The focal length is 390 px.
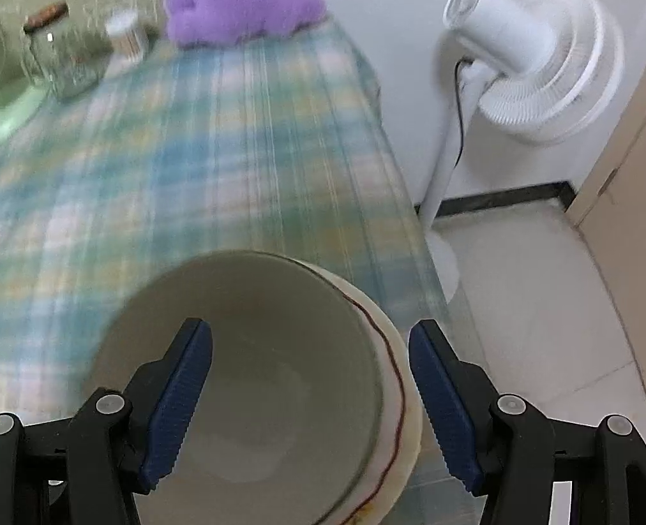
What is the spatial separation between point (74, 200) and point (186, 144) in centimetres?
13.8

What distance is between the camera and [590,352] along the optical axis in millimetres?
935

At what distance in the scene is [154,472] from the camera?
0.067 m

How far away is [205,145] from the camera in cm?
38.1

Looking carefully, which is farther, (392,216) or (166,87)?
(166,87)

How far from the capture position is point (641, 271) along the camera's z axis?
0.847 metres

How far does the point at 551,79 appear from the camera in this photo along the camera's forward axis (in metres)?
0.435

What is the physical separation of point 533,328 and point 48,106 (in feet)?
4.008

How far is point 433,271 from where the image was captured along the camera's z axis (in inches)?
11.98

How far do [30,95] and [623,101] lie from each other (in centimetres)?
131.3

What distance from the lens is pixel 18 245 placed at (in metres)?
0.330

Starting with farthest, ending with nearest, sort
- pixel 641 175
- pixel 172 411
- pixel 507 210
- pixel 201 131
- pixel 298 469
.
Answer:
pixel 507 210
pixel 641 175
pixel 201 131
pixel 298 469
pixel 172 411

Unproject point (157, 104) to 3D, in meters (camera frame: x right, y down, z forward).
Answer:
(-0.203, -0.191, 0.424)

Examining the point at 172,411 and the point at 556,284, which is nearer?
the point at 172,411

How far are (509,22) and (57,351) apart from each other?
2.093ft

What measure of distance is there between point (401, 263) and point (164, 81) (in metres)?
0.388

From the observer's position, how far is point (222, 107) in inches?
16.16

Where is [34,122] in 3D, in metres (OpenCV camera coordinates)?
(-0.425, -0.197, 0.438)

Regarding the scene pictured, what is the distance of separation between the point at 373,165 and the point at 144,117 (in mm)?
280

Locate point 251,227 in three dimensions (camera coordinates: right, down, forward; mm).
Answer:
(-60, -29, 328)

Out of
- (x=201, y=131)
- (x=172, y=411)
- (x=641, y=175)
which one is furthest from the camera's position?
(x=641, y=175)

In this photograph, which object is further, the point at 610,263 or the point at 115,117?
the point at 610,263

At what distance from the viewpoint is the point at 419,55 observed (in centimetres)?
65.1
